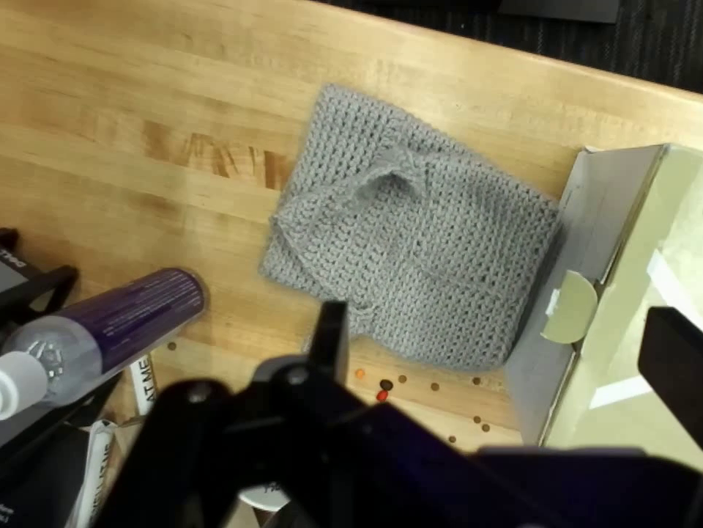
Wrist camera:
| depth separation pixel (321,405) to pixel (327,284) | 27.8 cm |
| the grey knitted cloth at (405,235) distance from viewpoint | 36.4 cm |
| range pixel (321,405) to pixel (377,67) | 30.7 cm |
